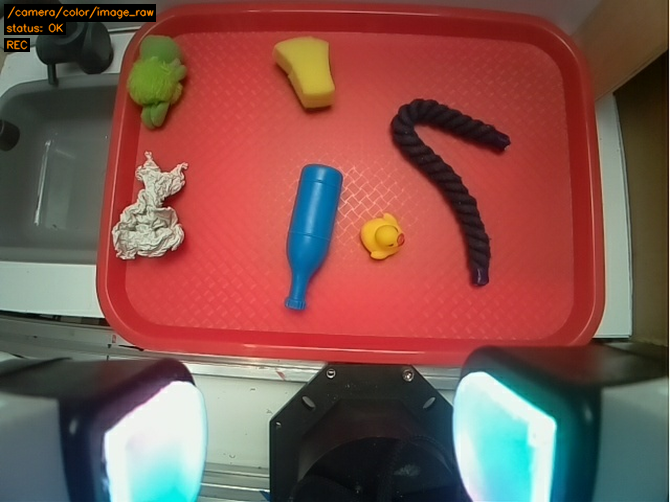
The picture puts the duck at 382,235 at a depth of 27.8cm.
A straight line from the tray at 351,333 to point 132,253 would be 20.4cm long.
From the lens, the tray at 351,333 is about 29.1cm away.
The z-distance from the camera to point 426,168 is 28.5cm.
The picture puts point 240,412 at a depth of 30.4cm.
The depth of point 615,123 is 29.3cm.
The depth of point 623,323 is 28.1cm.
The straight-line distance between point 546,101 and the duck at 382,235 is 20.2cm.
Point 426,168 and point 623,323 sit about 22.3cm from each other.
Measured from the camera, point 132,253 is 30.1cm away.
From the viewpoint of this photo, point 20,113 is 35.7cm away.
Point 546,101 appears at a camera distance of 29.9cm.
